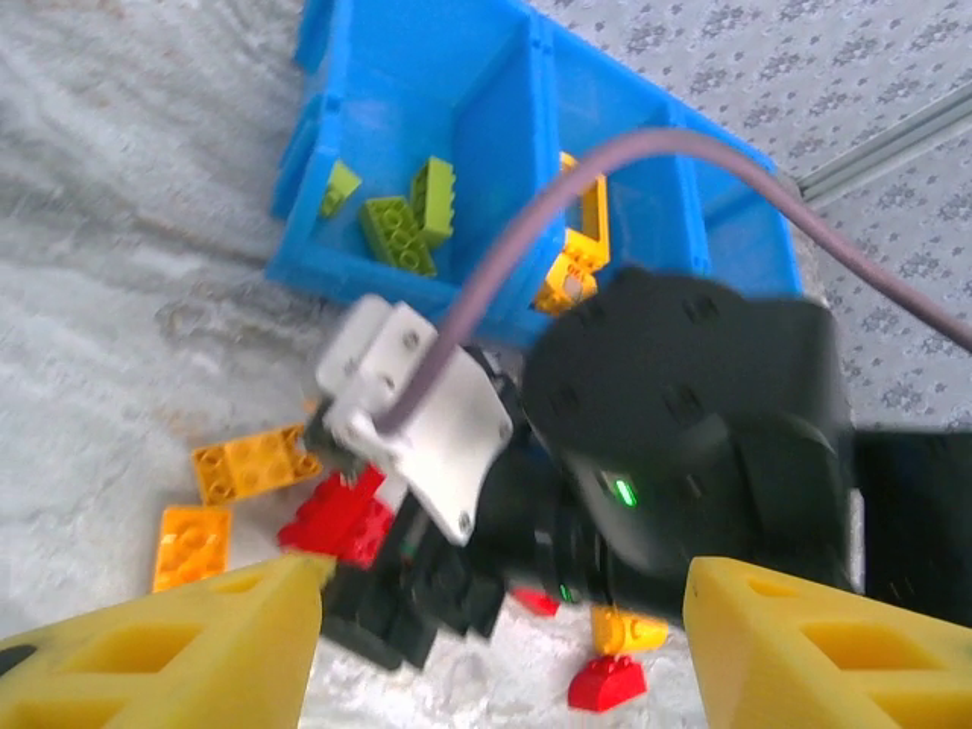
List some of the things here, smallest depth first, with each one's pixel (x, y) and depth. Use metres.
1. orange toy brick: [193, 545], 0.294 m
2. orange toy brick: [248, 467], 0.320 m
3. red toy brick: [324, 524], 0.323 m
4. green toy brick: [342, 183], 0.390 m
5. red toy brick: [603, 684], 0.393 m
6. green toy brick: [389, 225], 0.417 m
7. green toy brick: [433, 186], 0.437 m
8. blue plastic bin: [497, 90], 0.448 m
9. orange toy brick: [590, 246], 0.512 m

